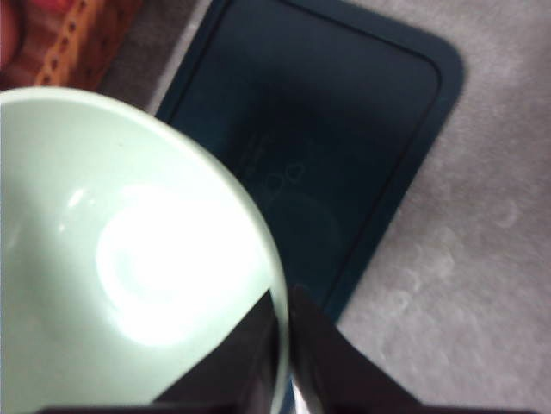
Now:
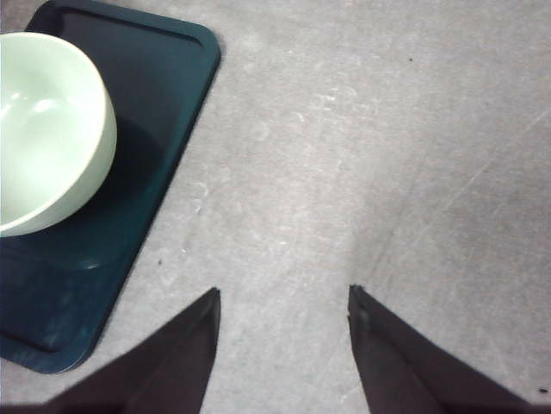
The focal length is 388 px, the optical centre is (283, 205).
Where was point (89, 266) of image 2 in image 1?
hidden
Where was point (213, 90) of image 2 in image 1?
[442, 140]
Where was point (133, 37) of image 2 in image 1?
[340, 45]
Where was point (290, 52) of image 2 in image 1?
out of view
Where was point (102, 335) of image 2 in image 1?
out of view
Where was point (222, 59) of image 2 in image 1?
[462, 91]
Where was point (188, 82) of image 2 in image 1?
[411, 126]
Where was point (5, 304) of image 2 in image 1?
hidden
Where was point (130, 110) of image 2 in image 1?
[328, 156]
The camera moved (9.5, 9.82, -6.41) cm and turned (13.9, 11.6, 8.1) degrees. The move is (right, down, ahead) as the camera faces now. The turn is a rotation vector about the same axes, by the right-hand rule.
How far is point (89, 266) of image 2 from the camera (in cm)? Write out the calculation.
In image 1: hidden, so can't triangulate
Estimated depth ≈ 26.0 cm
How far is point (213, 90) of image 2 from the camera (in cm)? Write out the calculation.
In image 1: (442, 140)
Lens distortion: small
Without the rotation = (442, 140) rotated by (-13.9, -11.6, -8.1) degrees = (351, 221)
Disparity in x = 351 - 213 = 138 px
Pixels from centre = 351 - 283 = 68 px
Depth = (focal length * move right - pixels from centre * move ahead) / disparity = (388 * 9.5 - 68 * (-6.41)) / 138 = (3686 - (-435.88)) / 138 = 4121.88 / 138 = 29.9 cm
